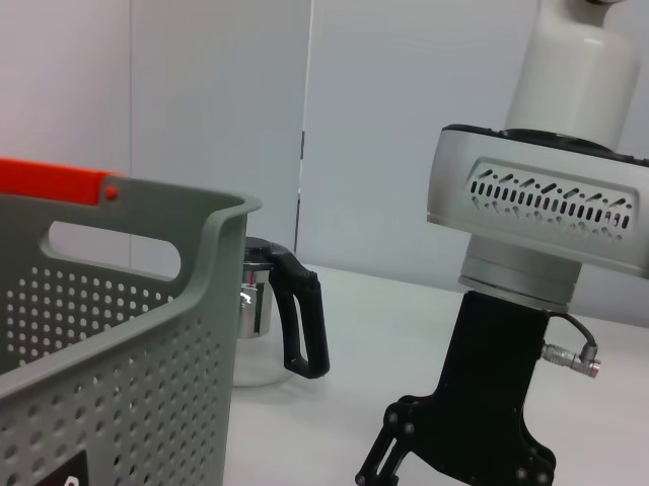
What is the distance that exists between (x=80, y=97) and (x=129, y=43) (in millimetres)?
79

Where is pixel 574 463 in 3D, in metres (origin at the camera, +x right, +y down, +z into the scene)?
(0.195, 0.165, 0.473)

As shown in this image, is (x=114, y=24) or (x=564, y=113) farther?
(x=114, y=24)

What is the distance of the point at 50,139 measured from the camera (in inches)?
20.19

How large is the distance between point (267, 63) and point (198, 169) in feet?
0.632

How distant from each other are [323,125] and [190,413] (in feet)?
2.172

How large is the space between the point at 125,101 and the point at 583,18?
42.2 cm

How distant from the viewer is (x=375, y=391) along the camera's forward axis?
0.561 metres

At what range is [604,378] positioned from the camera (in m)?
0.637

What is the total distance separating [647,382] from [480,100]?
1.335ft

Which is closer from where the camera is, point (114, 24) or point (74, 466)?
point (74, 466)

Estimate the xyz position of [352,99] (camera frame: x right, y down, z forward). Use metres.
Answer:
(0.050, -0.212, 0.889)

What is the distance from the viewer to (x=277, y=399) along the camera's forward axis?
0.531 metres

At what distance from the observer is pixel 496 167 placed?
11.11 inches

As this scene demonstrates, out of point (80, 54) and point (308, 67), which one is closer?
point (80, 54)

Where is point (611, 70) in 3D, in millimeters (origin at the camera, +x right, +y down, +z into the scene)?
(137, -83, 291)

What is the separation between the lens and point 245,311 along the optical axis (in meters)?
0.548

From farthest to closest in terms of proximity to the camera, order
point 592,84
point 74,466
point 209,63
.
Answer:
point 209,63
point 592,84
point 74,466

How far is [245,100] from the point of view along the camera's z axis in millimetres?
772

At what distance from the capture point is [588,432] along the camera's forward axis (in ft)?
1.714

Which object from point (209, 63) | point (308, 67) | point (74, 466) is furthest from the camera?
point (308, 67)

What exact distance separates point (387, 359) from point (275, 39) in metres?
0.446

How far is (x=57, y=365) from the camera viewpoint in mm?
207
